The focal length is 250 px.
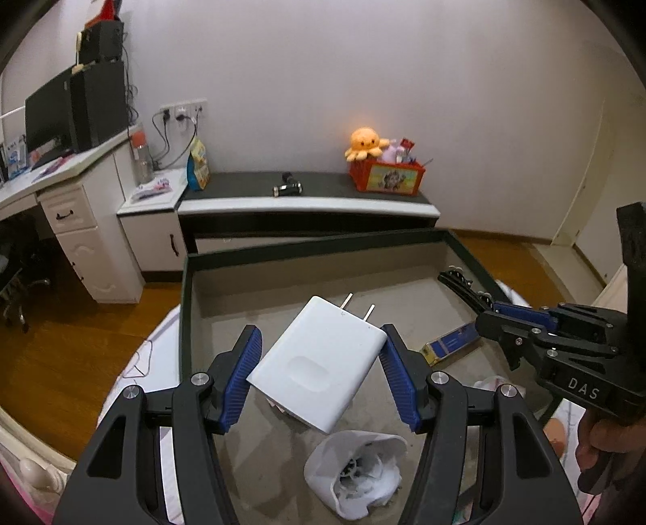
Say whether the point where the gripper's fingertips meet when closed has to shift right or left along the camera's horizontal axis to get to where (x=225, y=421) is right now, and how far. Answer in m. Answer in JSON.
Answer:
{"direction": "left", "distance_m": 0.028}

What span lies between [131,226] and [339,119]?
1.071 m

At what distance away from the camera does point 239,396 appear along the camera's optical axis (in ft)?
0.261

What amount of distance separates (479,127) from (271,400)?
66.85 inches

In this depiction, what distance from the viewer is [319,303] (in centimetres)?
11.0

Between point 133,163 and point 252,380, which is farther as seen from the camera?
point 133,163

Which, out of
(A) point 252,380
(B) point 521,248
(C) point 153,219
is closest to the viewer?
(A) point 252,380

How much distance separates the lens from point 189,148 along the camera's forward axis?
100.2 centimetres

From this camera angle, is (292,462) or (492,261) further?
(492,261)

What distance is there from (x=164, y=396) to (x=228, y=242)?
3.273ft

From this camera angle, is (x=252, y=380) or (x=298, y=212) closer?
(x=252, y=380)

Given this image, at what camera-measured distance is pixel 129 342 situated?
2.715 feet

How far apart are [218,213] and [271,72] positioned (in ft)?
2.236

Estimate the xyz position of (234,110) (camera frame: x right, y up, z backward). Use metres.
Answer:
(-0.379, 0.718, -0.942)

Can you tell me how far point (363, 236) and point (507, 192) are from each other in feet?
6.514

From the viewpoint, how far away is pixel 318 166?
1.215 metres

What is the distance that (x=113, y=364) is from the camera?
2.399 ft

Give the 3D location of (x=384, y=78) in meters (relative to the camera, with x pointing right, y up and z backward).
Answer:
(0.325, 0.903, -0.917)

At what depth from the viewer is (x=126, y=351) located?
0.793m

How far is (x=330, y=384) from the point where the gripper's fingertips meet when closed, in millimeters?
42

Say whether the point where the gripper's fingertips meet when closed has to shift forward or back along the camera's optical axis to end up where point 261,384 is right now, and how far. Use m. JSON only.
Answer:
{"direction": "back", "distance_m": 0.043}

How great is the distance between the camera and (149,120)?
849 millimetres

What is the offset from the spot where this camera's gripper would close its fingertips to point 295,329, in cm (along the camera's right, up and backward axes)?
(-0.9, 0.8, 2.8)

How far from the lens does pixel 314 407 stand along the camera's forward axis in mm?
85

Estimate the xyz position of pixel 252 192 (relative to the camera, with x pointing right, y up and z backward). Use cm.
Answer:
(-27.4, 31.5, -101.0)

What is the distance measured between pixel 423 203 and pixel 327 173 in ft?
1.669

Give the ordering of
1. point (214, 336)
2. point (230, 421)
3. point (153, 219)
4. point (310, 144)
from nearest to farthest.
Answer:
point (230, 421) < point (214, 336) < point (153, 219) < point (310, 144)
